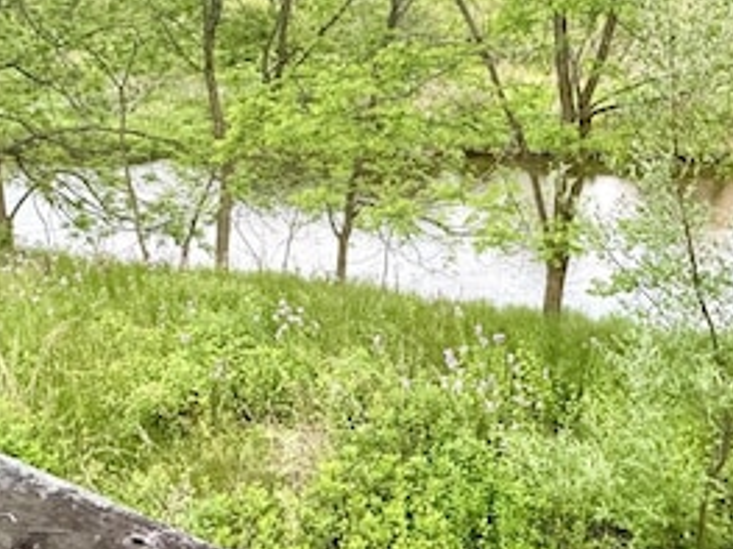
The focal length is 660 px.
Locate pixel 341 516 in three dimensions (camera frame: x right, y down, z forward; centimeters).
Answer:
(-9, 98, 276)

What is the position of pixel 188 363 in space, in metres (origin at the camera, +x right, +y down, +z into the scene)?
(-0.99, 0.49, 3.79)

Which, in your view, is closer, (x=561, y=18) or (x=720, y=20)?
(x=720, y=20)

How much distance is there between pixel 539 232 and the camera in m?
5.30

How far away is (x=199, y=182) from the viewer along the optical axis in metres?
8.50

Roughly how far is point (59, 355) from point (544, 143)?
3839 millimetres

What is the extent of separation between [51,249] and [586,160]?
5.77 m

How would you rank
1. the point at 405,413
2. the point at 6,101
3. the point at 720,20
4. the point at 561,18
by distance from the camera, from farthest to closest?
the point at 6,101, the point at 561,18, the point at 405,413, the point at 720,20

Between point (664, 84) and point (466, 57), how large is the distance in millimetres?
3845

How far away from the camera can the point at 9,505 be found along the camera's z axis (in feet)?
2.97

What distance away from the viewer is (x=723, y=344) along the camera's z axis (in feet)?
7.48

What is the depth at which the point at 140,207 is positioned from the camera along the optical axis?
823 centimetres

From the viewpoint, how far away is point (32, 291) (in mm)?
5061

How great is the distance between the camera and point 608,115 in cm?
553

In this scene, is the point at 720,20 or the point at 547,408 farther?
the point at 547,408

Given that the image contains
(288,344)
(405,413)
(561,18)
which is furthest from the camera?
(561,18)

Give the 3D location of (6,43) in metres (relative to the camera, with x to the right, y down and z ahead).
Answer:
(-3.77, -2.47, 7.01)

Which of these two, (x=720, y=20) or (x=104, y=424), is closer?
(x=720, y=20)

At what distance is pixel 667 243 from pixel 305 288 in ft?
12.1

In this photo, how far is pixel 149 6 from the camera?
23.2ft

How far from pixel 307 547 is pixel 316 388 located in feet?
4.06

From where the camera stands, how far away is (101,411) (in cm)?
347

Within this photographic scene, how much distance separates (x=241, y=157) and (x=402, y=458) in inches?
210
